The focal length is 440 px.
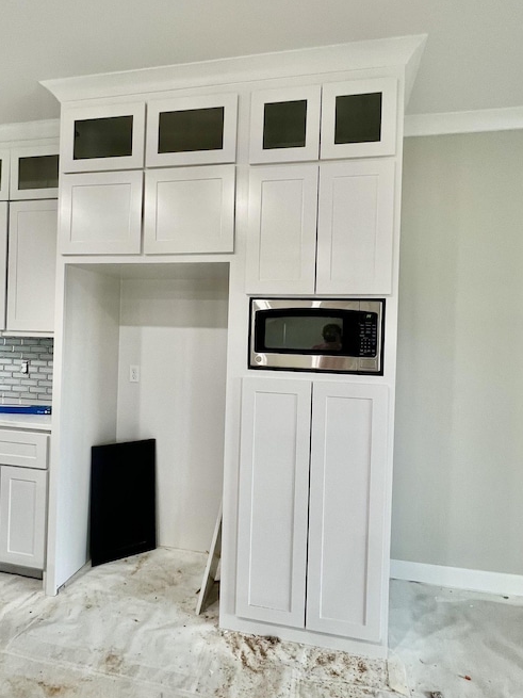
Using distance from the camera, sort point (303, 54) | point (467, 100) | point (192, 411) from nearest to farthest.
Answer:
point (303, 54)
point (467, 100)
point (192, 411)

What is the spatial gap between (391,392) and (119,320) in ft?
6.01

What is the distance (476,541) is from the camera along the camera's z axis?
8.46 feet

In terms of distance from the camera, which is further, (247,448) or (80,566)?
(80,566)

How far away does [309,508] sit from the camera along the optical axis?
2024mm

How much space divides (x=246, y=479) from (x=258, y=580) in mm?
475

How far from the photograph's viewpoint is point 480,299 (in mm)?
2532

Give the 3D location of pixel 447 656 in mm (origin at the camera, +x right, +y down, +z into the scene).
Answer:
(841, 1390, 2048)

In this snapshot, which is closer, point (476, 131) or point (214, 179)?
point (214, 179)

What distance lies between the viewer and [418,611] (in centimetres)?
237

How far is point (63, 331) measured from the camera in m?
2.34

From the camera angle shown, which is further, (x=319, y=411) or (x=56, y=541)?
(x=56, y=541)

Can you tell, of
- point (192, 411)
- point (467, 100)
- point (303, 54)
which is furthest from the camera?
point (192, 411)

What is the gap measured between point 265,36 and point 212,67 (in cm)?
31

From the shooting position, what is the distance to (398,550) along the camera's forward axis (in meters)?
2.66

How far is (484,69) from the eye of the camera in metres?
2.07

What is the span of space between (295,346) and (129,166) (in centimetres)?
124

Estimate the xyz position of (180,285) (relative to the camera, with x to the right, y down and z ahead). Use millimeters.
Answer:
(-520, -412, 2806)

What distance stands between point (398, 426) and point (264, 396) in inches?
39.8

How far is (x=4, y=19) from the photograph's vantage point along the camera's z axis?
1773mm

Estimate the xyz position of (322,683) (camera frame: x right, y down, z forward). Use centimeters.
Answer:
(25, 138, 186)

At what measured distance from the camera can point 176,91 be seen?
2129mm

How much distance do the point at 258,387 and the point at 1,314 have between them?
1.82m
